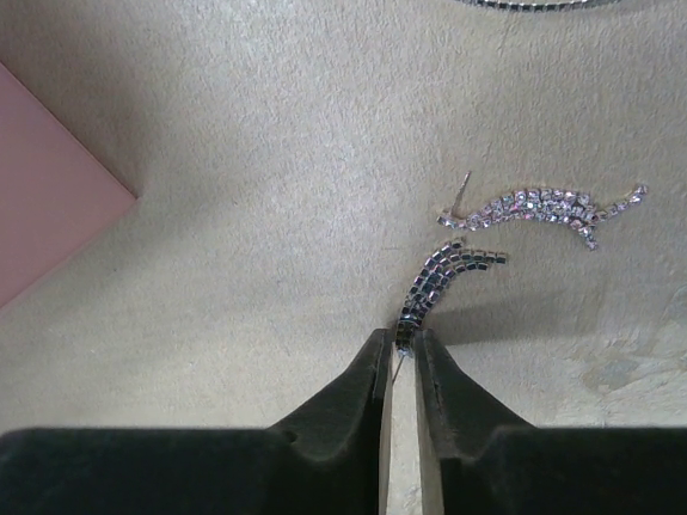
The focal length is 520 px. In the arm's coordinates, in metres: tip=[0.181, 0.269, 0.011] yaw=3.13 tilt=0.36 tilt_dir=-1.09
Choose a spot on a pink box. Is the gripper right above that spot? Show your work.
Pink box: at (6, 196)
Spot straight below the gripper: (405, 331)
Gap right in the image ≈ -0.082 m
Gap up in the image ≈ 0.050 m
Image right, in the arm's axes = (cos(yaw), sin(yaw)) = (cos(3.13), sin(3.13)) = (-1.000, 0.012)
Image up, in the arm's axes = (-sin(yaw), cos(yaw)) = (-0.012, -1.000)
Move = gap right × image right + gap up × image up = -0.082 × (-1.000, 0.012) + 0.050 × (-0.012, -1.000) = (0.081, -0.051) m
New position = tip + move = (0.181, 0.269) + (0.081, -0.051) = (0.262, 0.218) m
Length of the move = √(0.081² + (-0.051)²) = 0.096 m
Lined up (within 0.02 m)? 0.096 ≥ 0.02, so no
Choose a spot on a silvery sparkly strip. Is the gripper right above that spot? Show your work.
Silvery sparkly strip: at (457, 259)
Spot straight below the gripper: (405, 331)
Gap right in the image ≈ 0.014 m
Gap up in the image ≈ 0.025 m
Image right, in the arm's axes = (cos(yaw), sin(yaw)) = (cos(3.13), sin(3.13)) = (-1.000, 0.012)
Image up, in the arm's axes = (-sin(yaw), cos(yaw)) = (-0.012, -1.000)
Move = gap right × image right + gap up × image up = 0.014 × (-1.000, 0.012) + 0.025 × (-0.012, -1.000) = (-0.014, -0.025) m
New position = tip + move = (0.181, 0.269) + (-0.014, -0.025) = (0.167, 0.244) m
Length of the move = √((-0.014)² + (-0.025)²) = 0.029 m
Lined up (within 0.02 m)? 0.029 ≥ 0.02, so no
